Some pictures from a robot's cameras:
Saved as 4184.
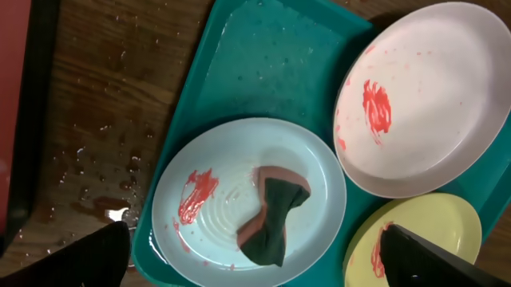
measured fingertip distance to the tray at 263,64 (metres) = 0.169
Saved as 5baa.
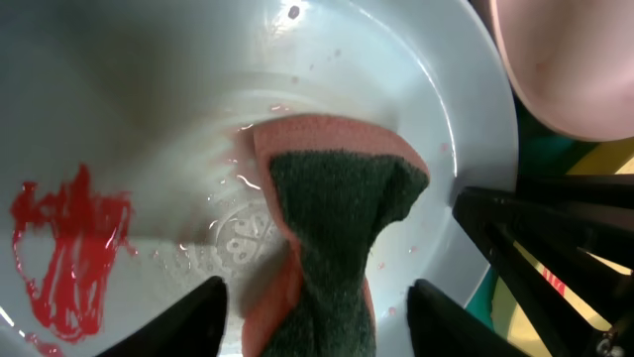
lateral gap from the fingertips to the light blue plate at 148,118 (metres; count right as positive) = -0.045
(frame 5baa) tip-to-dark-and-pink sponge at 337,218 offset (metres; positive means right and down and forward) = +0.006, -0.026, +0.000
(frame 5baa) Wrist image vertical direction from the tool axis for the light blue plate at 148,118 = up
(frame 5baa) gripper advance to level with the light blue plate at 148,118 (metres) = 0.015
